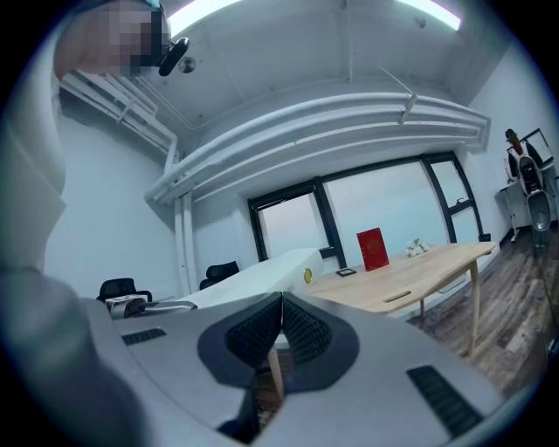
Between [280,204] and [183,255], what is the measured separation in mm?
1288

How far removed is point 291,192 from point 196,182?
111.2 cm

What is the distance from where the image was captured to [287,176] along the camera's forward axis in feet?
4.625

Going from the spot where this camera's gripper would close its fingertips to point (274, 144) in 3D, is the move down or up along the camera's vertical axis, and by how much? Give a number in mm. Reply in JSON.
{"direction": "up", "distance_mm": 806}

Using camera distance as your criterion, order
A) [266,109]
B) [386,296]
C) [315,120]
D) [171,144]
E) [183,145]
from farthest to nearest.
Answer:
[183,145], [266,109], [171,144], [315,120], [386,296]

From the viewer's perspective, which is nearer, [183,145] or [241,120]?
[241,120]

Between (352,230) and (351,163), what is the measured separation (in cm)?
78.3

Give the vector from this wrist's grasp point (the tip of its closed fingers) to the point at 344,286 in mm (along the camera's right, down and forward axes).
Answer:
(354, 289, 550)

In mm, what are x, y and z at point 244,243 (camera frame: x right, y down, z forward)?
(-388, 184, 1333)

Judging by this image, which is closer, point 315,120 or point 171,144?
point 315,120

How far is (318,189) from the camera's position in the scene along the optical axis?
1480 mm

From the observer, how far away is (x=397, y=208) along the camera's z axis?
1.277m

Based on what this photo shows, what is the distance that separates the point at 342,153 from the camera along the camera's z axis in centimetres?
123.9

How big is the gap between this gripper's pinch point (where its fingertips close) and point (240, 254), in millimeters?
1292

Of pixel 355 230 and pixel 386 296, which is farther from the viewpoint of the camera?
pixel 355 230

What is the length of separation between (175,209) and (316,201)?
1750 millimetres

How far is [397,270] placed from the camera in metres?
0.584

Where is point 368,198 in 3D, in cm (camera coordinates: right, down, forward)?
(102.0, -32.0, 138.9)

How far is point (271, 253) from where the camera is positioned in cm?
158.3

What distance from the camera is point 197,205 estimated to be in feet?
5.076

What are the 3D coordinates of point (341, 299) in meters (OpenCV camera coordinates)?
(0.269, 0.332, 0.519)

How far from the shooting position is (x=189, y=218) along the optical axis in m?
1.362

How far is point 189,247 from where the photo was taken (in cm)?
128.4

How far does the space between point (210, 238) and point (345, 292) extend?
142.9 cm

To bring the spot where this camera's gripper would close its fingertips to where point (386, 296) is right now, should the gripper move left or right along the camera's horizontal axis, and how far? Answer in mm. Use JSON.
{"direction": "right", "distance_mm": 416}

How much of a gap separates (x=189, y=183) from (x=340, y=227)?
1.760m

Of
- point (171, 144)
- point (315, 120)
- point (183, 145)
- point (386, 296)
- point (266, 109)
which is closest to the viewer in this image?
point (386, 296)
